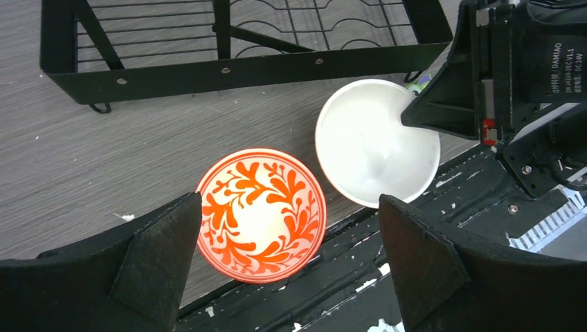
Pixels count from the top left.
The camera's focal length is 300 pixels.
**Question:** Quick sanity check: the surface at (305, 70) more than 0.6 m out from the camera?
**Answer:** No

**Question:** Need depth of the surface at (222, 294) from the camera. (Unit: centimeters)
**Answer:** 28 cm

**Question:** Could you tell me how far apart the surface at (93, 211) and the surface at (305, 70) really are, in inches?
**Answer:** 10 in

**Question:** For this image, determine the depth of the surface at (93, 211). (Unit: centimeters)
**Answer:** 29 cm

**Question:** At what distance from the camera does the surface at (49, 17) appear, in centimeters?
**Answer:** 27 cm

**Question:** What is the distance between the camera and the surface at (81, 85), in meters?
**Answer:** 0.27 m

